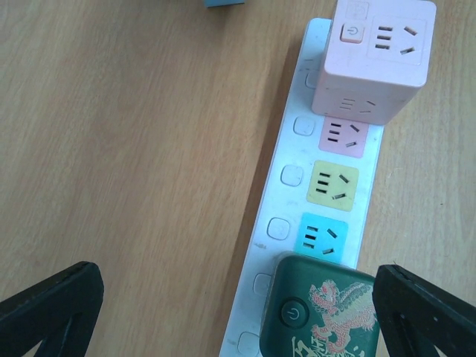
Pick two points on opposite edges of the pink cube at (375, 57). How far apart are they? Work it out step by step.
Actual size ≈ 5.9 cm
Endpoints: (327, 49), (428, 67)
Size in the image = √((428 - 327)² + (67 - 49)²) = 103 px
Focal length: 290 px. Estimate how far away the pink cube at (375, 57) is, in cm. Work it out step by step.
Depth = focal length × actual size / size in the image = 290 × 5.9 / 103 = 16.6 cm
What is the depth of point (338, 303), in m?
0.147
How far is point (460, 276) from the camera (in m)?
0.220
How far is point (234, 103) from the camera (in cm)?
27.8
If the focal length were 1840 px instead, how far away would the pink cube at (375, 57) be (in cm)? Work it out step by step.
Depth = focal length × actual size / size in the image = 1840 × 5.9 / 103 = 105.4 cm
